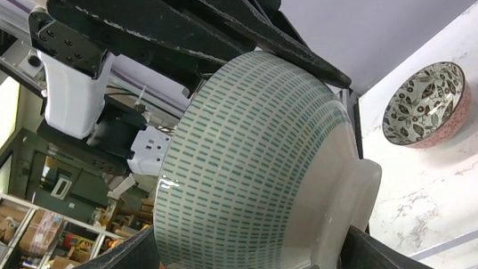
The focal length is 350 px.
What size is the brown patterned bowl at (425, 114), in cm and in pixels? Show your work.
Real span ≈ 11.5 cm
Edges: (383, 129), (468, 87)
Span in pixels = √((468 - 383)² + (129 - 87)²) = 95 px
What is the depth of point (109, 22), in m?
0.147
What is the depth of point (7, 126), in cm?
399.7
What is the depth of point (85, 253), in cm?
330.5
